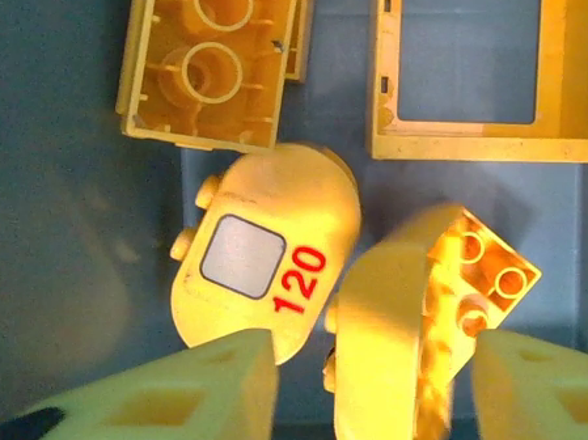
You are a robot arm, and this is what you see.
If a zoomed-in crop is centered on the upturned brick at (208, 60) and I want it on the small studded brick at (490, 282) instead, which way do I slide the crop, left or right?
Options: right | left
right

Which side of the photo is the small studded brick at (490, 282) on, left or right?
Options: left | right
right

